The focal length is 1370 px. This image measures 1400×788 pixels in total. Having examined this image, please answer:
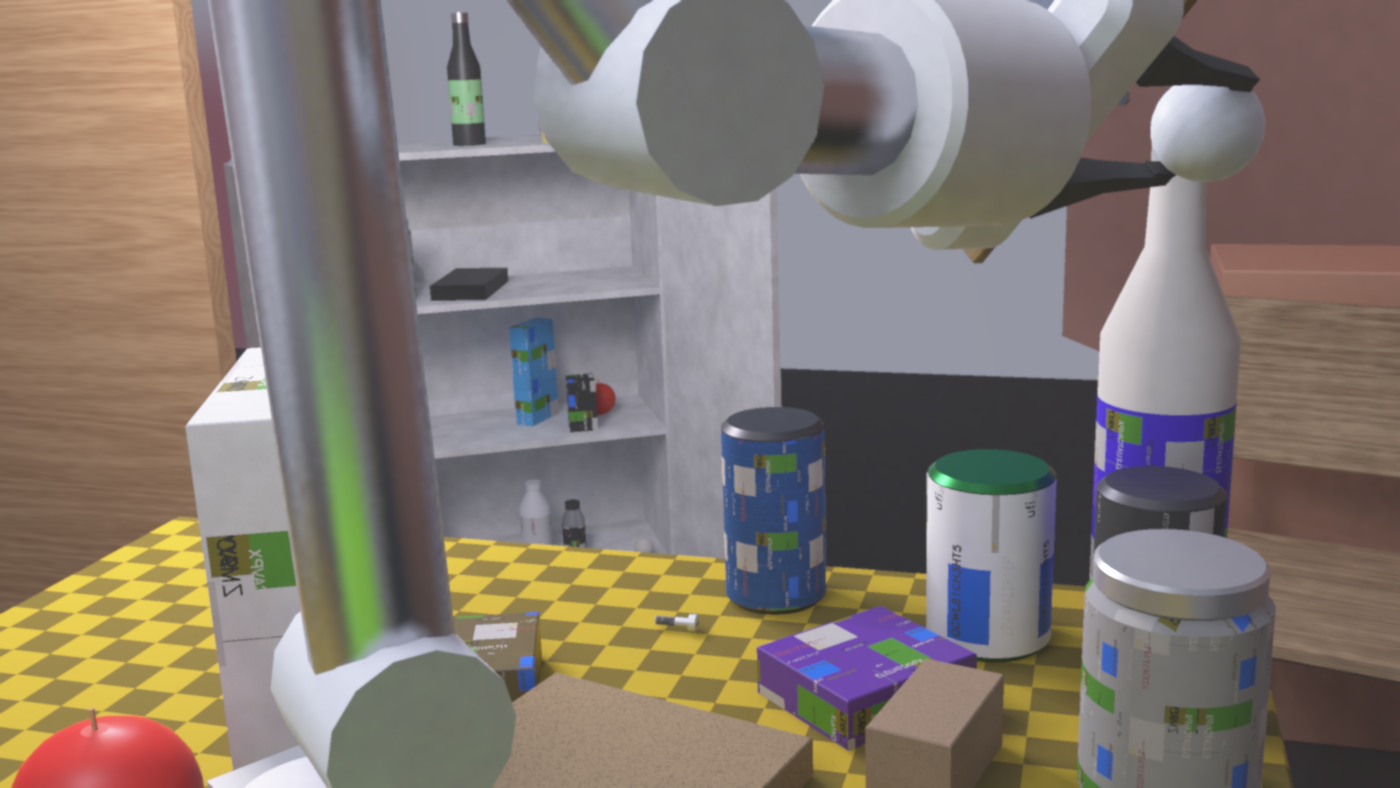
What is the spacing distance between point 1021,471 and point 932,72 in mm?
460

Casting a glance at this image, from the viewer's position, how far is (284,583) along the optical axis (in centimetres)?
65.0

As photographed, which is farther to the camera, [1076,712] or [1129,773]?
[1076,712]

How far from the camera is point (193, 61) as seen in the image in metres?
1.815

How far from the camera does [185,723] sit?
2.509 ft

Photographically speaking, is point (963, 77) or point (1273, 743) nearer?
point (963, 77)

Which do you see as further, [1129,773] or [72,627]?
[72,627]

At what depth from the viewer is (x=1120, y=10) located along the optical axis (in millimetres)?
399

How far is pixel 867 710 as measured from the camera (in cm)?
71.2

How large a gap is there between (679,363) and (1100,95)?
6.945 feet

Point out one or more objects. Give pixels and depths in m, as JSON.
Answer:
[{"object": "box", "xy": [937, 729], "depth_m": 0.648}, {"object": "can", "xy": [991, 552], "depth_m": 0.780}]

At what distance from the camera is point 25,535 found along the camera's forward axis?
2.075 meters

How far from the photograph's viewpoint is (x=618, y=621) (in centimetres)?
87.6

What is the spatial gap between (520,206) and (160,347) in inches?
36.42

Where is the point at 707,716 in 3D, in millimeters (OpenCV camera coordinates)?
(4, 166, 707)

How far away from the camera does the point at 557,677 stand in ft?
2.478

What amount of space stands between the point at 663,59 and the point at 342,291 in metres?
0.096

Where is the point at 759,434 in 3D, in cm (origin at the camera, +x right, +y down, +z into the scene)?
(3.7, 2.5, 84.6)
